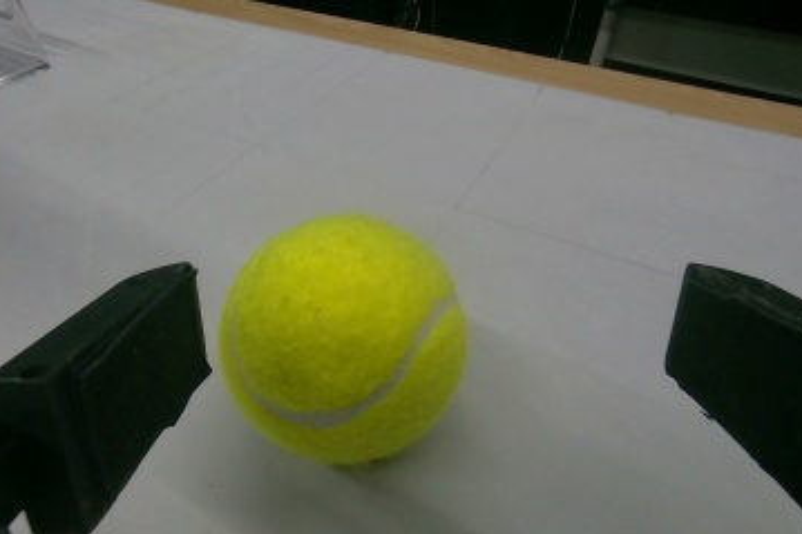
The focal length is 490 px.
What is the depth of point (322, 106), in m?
0.306
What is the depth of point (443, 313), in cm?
11.9
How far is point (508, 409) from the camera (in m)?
0.161
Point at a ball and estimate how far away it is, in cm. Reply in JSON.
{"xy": [342, 336], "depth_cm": 10.6}
